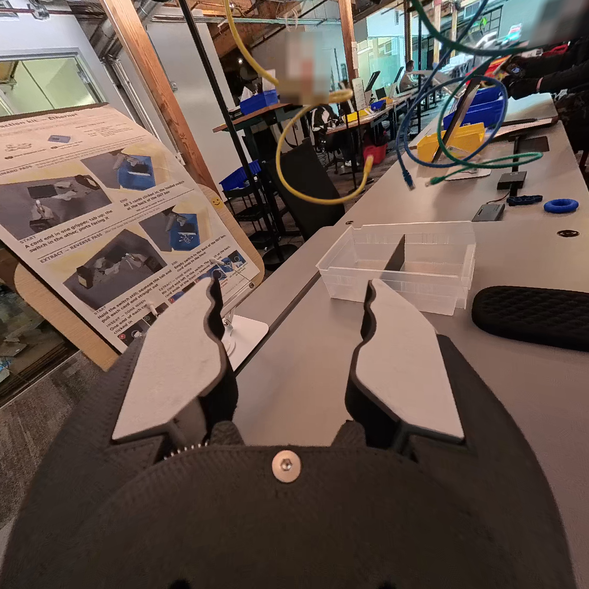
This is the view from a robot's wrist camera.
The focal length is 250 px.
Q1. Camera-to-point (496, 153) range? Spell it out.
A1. one thousand one hundred eighty-seven millimetres

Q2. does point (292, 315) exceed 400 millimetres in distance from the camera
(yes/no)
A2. yes

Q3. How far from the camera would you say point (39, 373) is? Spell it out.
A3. two thousand ninety-four millimetres

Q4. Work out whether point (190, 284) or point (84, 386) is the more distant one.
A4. point (84, 386)

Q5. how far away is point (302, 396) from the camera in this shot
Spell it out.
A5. four hundred twenty-nine millimetres

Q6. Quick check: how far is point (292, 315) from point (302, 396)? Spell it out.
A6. two hundred twenty-four millimetres

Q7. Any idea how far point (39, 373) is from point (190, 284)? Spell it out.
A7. two thousand six hundred sixty-four millimetres

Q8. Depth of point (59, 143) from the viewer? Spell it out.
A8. three hundred eighty-two millimetres

